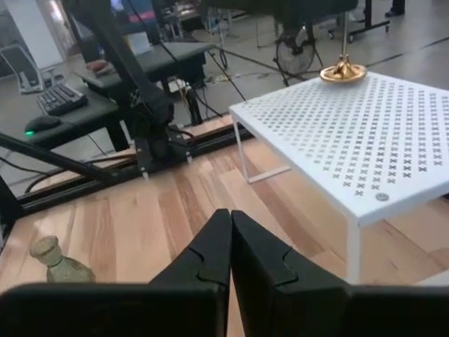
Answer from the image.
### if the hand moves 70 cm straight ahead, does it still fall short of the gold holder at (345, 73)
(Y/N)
N.

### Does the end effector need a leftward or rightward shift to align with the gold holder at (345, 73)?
The gold holder at (345, 73) is positioned to the gripper's right.

